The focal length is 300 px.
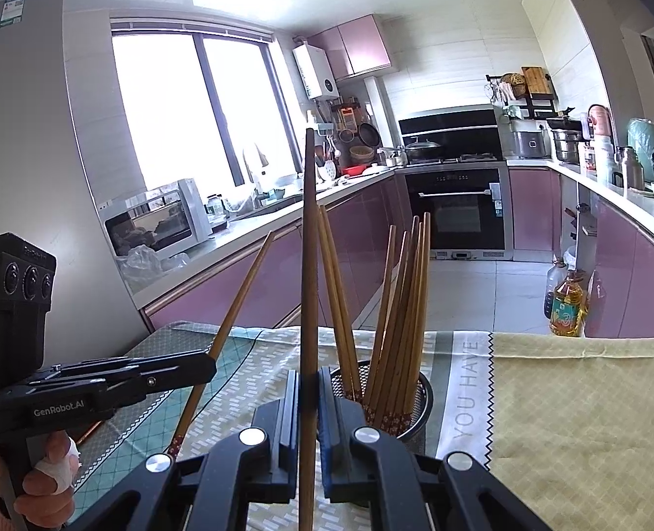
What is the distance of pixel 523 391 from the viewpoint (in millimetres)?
254

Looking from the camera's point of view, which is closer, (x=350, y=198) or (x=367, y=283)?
(x=350, y=198)

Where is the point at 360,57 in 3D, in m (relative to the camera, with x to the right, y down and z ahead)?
(0.337, -1.917, 2.267)

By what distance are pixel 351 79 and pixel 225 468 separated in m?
3.065

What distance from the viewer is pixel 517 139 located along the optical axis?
75.15 inches

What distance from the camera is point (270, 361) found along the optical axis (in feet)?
1.364

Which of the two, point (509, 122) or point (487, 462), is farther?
point (509, 122)

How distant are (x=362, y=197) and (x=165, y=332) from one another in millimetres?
1530

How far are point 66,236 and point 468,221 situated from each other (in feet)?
7.972

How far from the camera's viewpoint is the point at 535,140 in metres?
1.792

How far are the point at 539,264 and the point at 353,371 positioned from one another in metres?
2.411

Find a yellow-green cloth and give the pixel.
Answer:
[573, 432]

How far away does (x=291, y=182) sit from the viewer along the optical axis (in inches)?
82.67

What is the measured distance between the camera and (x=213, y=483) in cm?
5.3

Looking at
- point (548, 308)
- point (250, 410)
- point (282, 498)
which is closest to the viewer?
point (282, 498)

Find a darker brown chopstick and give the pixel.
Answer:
(308,285)

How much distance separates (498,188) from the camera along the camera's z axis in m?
1.960

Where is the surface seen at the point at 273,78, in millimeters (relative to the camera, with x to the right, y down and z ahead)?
(-416, -1624, 2200)

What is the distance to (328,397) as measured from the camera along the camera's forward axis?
95 millimetres
